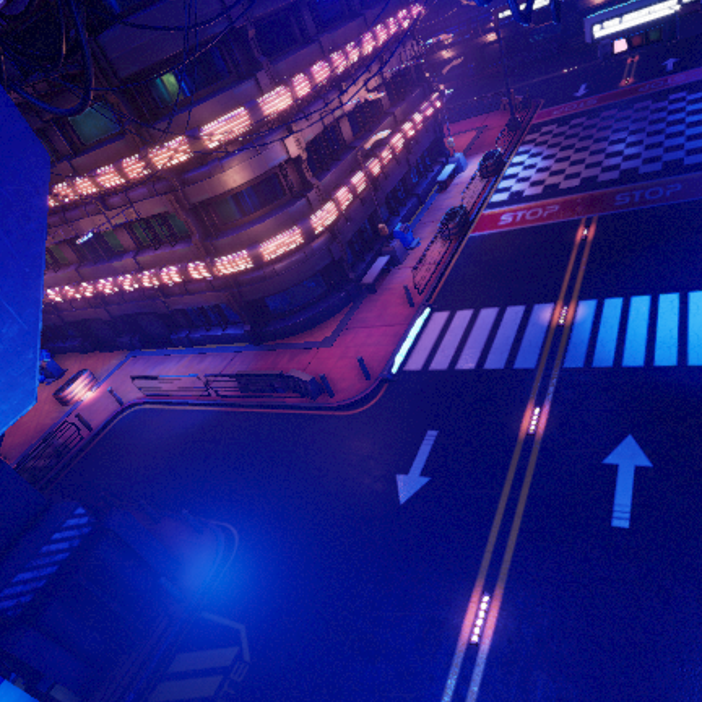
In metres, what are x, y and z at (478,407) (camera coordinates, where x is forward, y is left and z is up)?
(16.57, -4.11, -1.86)

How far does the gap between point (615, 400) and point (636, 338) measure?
9.49ft

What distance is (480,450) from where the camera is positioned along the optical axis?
1503 centimetres

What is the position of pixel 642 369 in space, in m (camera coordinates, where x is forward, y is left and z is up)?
(15.27, -8.64, -0.60)

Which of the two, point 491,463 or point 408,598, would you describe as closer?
point 408,598

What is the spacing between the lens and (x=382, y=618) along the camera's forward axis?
11890 millimetres

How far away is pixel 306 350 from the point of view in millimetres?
23405

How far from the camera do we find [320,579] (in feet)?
44.1

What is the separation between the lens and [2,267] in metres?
9.88

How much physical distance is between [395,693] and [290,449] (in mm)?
9332

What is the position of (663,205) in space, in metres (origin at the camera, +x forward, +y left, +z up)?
(22.34, -13.21, 6.03)

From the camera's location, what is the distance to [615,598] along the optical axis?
10361mm

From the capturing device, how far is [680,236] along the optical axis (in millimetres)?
20083

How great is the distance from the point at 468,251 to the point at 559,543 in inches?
660

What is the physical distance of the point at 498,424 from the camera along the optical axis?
15.6 meters

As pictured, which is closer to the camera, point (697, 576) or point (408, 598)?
point (697, 576)

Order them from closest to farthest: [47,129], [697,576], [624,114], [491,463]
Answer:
1. [697,576]
2. [491,463]
3. [47,129]
4. [624,114]

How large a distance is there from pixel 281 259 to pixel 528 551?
53.0 feet

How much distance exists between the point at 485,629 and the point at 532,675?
4.25 ft

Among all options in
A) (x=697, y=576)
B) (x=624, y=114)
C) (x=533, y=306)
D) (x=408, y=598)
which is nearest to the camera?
(x=697, y=576)

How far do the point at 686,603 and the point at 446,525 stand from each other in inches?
215

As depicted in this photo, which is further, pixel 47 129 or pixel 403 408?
pixel 47 129

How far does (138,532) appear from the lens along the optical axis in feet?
47.1
